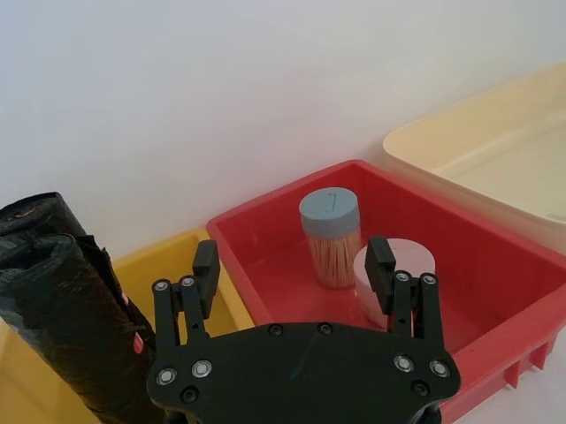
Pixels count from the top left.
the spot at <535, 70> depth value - 50.3 centimetres
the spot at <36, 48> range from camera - 24.2 centimetres
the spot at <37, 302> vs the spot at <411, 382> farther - the spot at <37, 302>
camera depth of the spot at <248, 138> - 34.6 centimetres
